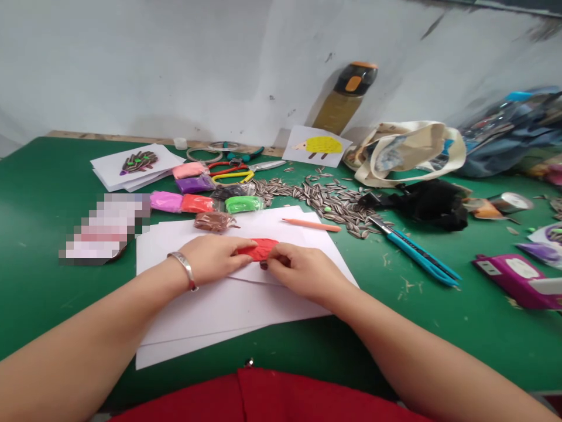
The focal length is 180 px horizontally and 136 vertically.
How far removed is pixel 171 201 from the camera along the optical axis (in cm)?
29.3

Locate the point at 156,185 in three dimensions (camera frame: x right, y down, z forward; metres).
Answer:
(-0.258, -0.071, 0.336)

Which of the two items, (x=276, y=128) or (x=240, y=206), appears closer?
(x=240, y=206)

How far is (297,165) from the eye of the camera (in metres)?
0.485

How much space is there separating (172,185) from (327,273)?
34.2 cm

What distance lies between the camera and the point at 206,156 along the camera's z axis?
447mm

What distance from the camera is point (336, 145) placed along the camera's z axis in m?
0.486

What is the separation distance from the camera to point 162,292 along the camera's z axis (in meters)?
0.157

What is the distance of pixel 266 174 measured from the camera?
435 millimetres

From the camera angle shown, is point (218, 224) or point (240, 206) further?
point (240, 206)

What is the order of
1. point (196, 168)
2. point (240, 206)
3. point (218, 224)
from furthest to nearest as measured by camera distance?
1. point (196, 168)
2. point (240, 206)
3. point (218, 224)

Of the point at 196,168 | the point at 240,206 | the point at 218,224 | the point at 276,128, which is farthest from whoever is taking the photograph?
the point at 276,128

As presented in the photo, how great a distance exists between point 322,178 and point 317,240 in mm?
220

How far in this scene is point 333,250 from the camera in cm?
33.3

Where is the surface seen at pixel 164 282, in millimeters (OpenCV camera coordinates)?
(-114, 94, 160)

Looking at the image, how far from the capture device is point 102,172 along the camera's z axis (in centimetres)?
29.3

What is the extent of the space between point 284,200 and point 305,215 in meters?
0.061

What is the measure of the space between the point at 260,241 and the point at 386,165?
15.14 inches

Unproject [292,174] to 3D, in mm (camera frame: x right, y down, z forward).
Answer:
(25, -119, 457)

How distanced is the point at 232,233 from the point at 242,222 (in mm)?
32

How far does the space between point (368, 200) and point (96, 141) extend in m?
0.681

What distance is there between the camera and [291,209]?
377mm
